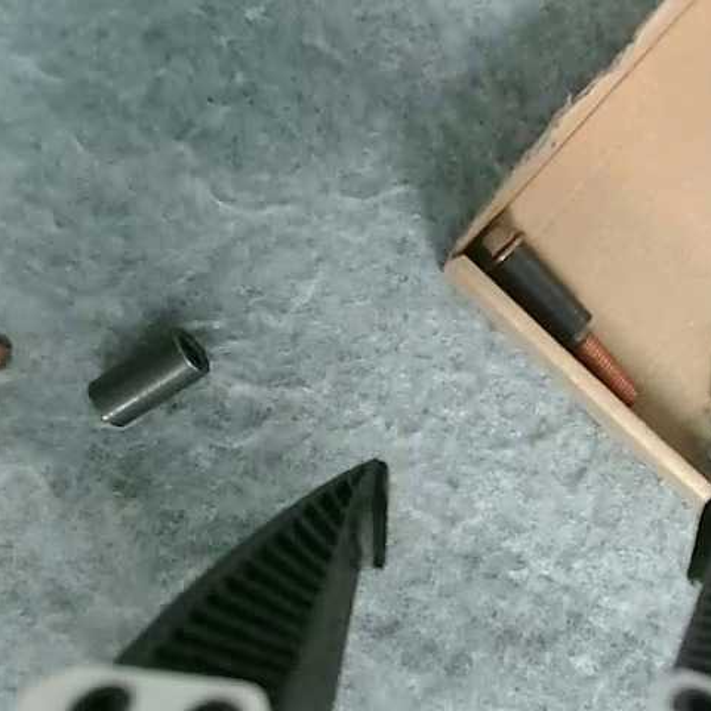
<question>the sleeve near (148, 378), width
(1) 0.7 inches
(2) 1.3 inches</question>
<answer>(1)</answer>
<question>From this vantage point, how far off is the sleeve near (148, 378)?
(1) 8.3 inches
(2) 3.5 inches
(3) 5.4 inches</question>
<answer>(1)</answer>
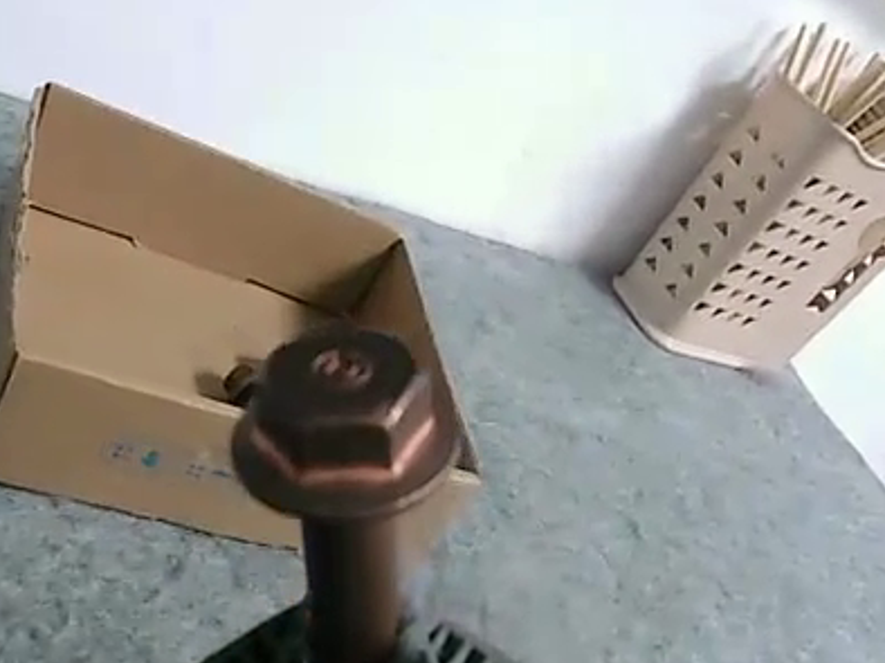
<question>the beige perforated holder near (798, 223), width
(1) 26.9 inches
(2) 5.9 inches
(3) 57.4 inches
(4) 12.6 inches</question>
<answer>(2)</answer>
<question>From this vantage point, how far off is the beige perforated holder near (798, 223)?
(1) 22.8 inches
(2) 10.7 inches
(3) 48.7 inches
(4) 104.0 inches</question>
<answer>(1)</answer>
